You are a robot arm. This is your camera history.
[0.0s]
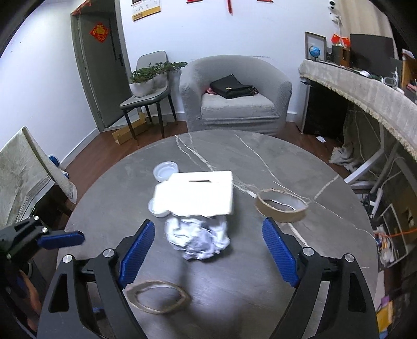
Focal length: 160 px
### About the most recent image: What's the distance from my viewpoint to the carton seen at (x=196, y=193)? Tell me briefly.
Somewhere near 14.7 centimetres.

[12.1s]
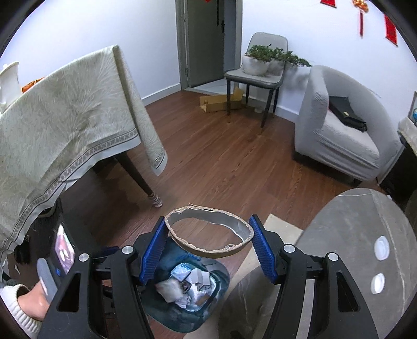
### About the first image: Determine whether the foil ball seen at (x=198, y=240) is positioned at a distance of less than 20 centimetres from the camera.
Yep.

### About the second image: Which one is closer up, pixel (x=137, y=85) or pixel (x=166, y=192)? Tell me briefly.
That would be pixel (x=166, y=192).

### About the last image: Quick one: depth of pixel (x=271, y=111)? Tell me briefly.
Roughly 143.9 centimetres.

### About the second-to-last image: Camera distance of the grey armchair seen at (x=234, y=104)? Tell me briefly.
91.5 centimetres or so.

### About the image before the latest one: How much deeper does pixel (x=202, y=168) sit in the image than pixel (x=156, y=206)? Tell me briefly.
About 11.2 centimetres.

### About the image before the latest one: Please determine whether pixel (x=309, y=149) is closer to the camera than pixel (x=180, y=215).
Nope.

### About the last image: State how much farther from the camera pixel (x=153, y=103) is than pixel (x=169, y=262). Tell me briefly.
By about 115.2 centimetres.

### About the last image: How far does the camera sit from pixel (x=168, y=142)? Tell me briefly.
Its depth is about 114.0 centimetres.

